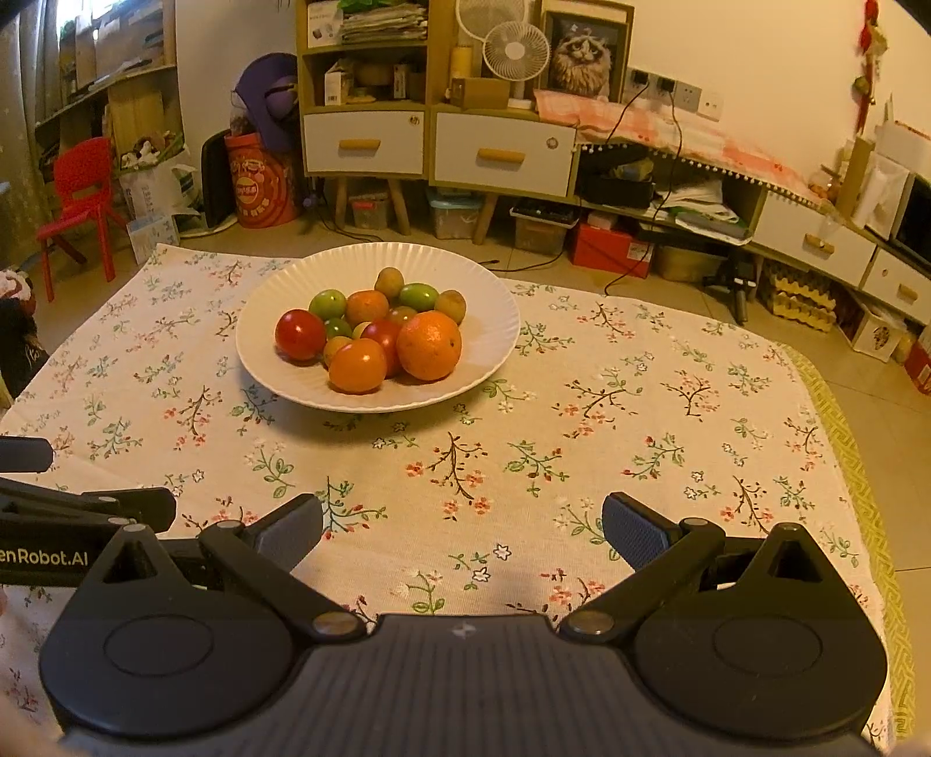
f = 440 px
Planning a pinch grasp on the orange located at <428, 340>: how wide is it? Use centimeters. 3.9 centimeters.
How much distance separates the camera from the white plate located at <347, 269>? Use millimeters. 358 millimeters.
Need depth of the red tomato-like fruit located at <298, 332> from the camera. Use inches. 10.5 inches.
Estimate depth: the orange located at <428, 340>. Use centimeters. 25.7 centimeters.
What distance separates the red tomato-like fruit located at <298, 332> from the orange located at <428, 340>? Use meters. 0.087 meters.
